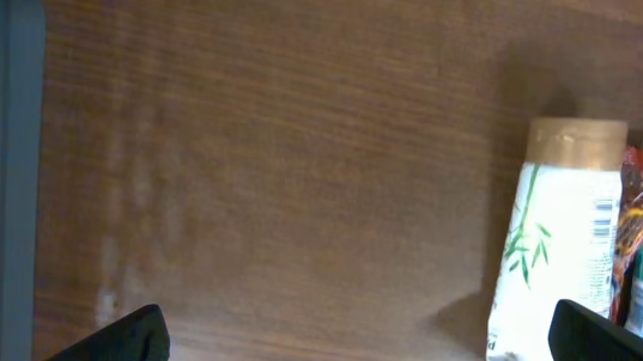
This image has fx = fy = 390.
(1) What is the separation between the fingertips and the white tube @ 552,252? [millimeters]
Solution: approx 151 millimeters
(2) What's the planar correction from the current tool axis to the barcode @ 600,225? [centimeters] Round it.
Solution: Shift 12 centimeters to the right and 3 centimeters down.
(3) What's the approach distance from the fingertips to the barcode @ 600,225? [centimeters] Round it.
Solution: About 10 centimeters along the axis.
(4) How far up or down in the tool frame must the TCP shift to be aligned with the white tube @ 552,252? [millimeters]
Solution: The gripper should go 50 millimeters down.
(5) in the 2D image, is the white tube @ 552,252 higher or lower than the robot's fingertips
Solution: The white tube @ 552,252 is higher in the 2D image.
